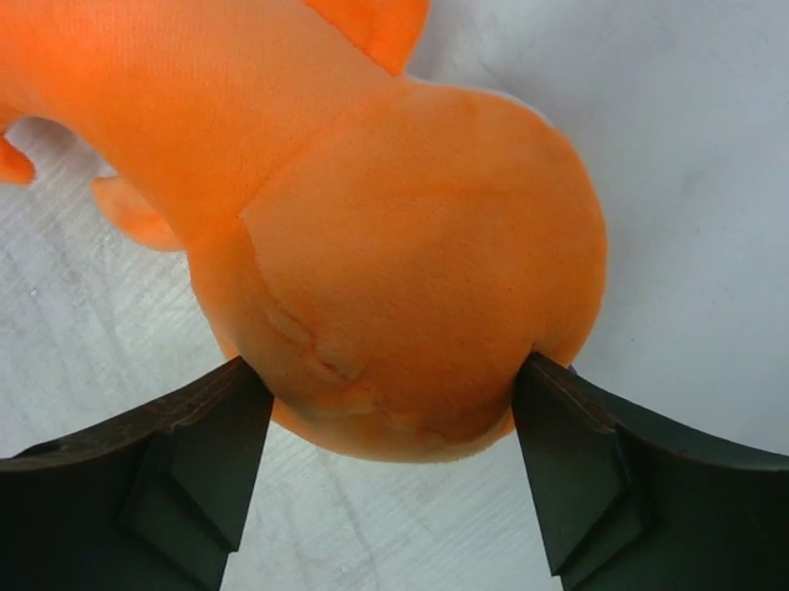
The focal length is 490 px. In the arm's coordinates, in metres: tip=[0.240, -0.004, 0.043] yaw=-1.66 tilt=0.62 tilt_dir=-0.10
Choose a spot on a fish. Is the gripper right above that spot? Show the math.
Fish: pixel (390, 234)
Going straight down, the gripper lands at: (382, 354)
Offset right in the image ≈ 0.002 m
Offset up in the image ≈ 0.040 m
Image right, in the arm's axes = (cos(yaw), sin(yaw)) = (cos(-1.66), sin(-1.66)) = (-0.089, -0.996)
Image up, in the arm's axes = (-sin(yaw), cos(yaw)) = (0.996, -0.089)
Move = offset right × image right + offset up × image up = 0.002 × (-0.089, -0.996) + 0.040 × (0.996, -0.089) = (0.040, -0.006) m
Goal = tip + move = (0.240, -0.004) + (0.040, -0.006) = (0.280, -0.010) m
Distance to move = √(0.040² + (-0.006)²) = 0.040 m
Lined up (within 0.02 m)? 0.040 ≥ 0.02, so no
